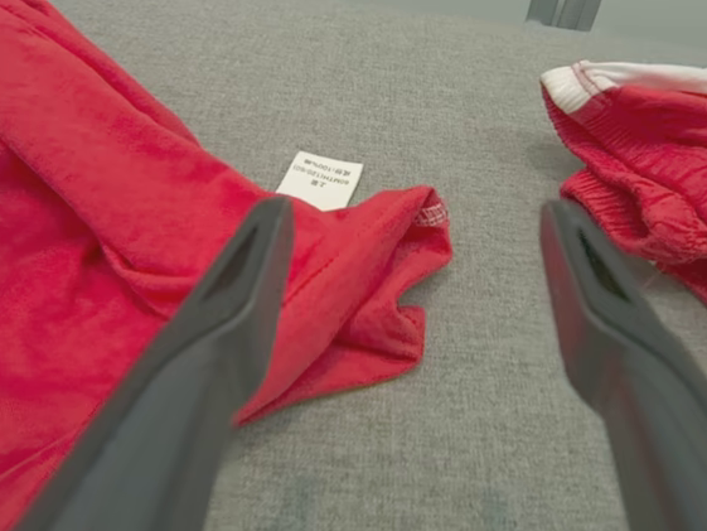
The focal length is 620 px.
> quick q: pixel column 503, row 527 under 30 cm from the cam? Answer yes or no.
Yes
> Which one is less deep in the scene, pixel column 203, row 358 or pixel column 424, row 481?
pixel column 203, row 358
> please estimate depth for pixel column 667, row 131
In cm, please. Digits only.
21.7
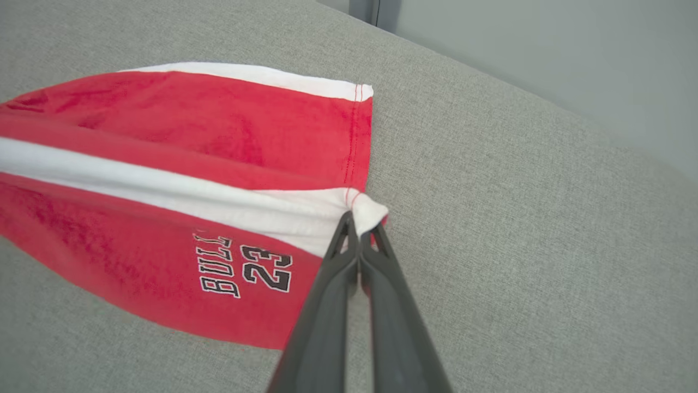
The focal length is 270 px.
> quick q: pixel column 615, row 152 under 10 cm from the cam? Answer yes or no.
No
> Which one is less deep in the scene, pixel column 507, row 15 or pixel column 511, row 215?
pixel column 511, row 215
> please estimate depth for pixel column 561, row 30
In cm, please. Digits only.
42.3
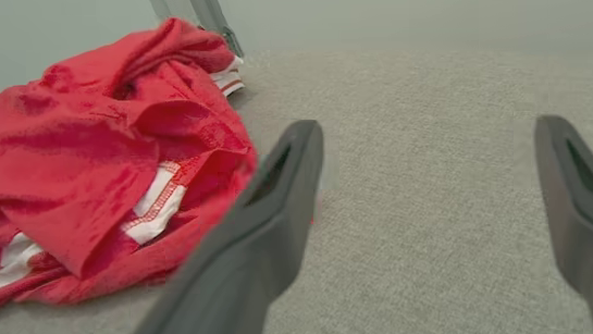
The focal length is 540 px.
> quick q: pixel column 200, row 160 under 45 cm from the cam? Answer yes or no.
Yes
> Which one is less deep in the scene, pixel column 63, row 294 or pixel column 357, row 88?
pixel column 63, row 294
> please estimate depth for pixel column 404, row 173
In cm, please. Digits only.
32.4
